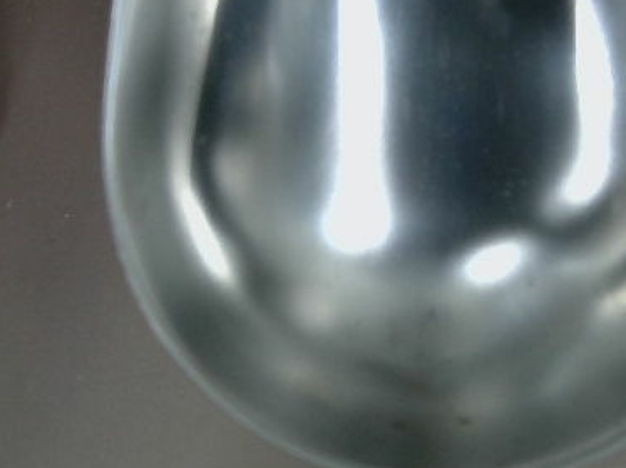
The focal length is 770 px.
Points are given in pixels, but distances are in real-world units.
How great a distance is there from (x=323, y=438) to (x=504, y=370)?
0.028m

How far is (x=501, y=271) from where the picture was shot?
4.70 inches

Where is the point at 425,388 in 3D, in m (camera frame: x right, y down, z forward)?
(0.016, 0.023, 0.112)

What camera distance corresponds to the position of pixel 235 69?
0.429 ft

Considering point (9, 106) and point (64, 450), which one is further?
point (64, 450)

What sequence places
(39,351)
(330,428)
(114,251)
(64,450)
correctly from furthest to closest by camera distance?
(64,450) > (39,351) > (114,251) > (330,428)

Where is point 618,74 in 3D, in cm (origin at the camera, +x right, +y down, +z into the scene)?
(5.2, -2.7, 12.9)

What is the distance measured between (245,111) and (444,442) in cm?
6.1

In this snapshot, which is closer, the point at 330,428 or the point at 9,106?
the point at 330,428

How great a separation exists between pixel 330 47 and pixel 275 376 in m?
0.055

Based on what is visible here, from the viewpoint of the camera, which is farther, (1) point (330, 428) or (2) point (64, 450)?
(2) point (64, 450)

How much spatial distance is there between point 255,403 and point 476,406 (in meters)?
0.032

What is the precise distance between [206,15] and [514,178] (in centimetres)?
5.8

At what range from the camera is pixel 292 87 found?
0.423 ft

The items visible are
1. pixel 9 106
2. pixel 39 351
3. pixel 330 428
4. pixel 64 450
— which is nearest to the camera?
pixel 330 428

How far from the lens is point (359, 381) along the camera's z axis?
113 millimetres

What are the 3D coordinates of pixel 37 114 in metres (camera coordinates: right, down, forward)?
(-0.106, -0.046, 0.311)

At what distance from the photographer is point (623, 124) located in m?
0.127

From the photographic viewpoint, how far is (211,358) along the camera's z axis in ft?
0.387

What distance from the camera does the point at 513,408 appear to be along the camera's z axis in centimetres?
10.9

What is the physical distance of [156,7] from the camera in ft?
0.437

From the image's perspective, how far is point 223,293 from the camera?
0.121 metres

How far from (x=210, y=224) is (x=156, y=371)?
0.279 m
